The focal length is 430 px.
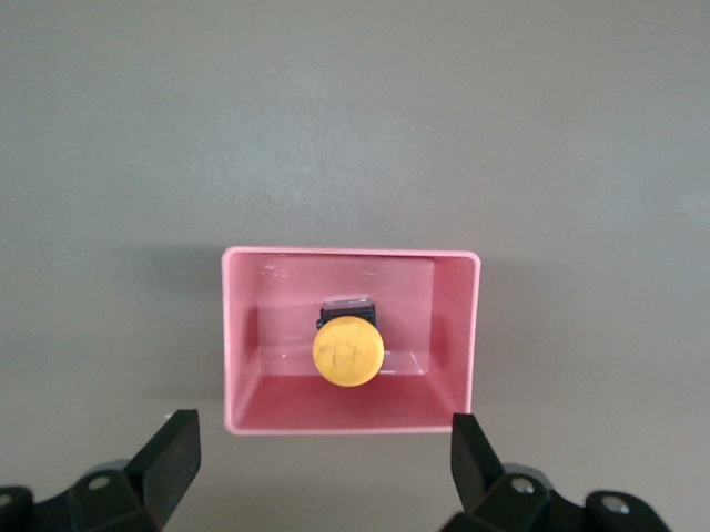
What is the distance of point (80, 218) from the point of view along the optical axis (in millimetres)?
289

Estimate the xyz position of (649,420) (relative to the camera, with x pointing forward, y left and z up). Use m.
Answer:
(0.348, -0.239, -0.125)

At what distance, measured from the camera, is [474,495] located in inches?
4.63

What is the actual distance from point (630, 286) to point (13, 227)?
448 mm

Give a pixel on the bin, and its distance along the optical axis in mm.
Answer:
(350,420), 263 mm

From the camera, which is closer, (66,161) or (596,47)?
(66,161)

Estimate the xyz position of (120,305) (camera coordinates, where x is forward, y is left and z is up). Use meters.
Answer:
(0.299, 0.166, -0.026)

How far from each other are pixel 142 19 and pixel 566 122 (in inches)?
11.81

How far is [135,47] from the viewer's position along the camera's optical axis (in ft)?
0.916

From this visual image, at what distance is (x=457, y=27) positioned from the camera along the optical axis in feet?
0.972

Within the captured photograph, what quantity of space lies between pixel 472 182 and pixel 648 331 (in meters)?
0.189

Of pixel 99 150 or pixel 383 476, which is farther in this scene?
pixel 383 476

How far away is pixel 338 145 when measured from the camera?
29.9 centimetres

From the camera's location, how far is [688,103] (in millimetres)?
317

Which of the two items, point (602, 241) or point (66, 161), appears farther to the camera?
point (602, 241)

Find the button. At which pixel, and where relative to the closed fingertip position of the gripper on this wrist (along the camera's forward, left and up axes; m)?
[347,351], offset (0.068, -0.005, 0.014)

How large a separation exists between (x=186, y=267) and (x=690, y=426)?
16.52 inches

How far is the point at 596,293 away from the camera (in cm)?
33.0

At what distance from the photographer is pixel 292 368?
0.315m
